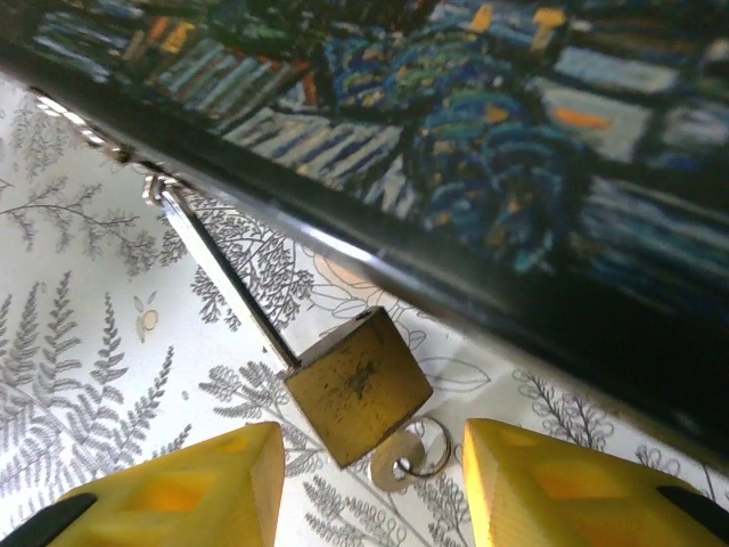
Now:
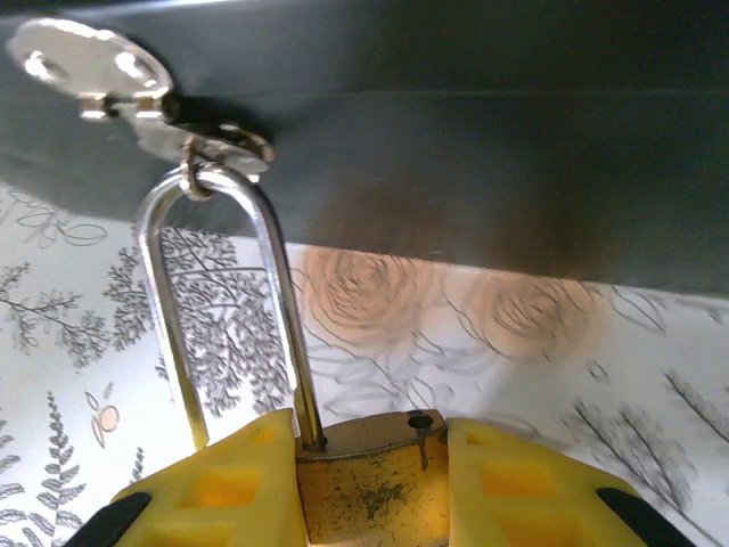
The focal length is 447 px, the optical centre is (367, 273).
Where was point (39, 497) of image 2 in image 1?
[92, 373]
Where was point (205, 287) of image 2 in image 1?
[239, 222]
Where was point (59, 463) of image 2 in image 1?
[109, 349]
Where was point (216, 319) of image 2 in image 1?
[244, 250]
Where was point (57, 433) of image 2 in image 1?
[110, 326]
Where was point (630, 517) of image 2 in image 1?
on the gripper
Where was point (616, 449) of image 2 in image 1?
[552, 404]
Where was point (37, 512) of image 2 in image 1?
[89, 384]
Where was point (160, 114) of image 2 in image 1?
moved
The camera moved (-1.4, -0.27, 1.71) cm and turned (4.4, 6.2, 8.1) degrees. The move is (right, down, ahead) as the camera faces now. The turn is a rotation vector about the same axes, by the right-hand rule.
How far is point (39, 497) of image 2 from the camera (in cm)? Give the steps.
Same point in image 1: (92, 373)
Lens distortion: small
Corrected for the turn = (92, 373) rotated by (-4.4, -6.2, -8.1) degrees = (34, 465)
Shift in y = 465 − 497 = -32 px
Pixels from centre = 465 − 273 = 192 px
Depth = (focal length × move down − pixels from centre × move ahead) / shift = (447 × (-0.27) − 192 × 1.71) / (-32) = (-120.69 − 328.32) / (-32) = -449.01 / (-32) = 14.0 cm
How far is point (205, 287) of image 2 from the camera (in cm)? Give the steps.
Same point in image 1: (239, 222)
Lens distortion: small
Corrected for the turn = (239, 222) rotated by (-4.4, -6.2, -8.1) degrees = (182, 278)
Shift in x = 182 − 205 = -23 px
Pixels from centre = 182 − 367 = -185 px
Depth = (focal length × move right − pixels from centre × move ahead) / shift = (447 × (-1.4) − (-185) × 1.71) / (-23) = (-625.8 − (-316.35)) / (-23) = -309.45 / (-23) = 13.5 cm
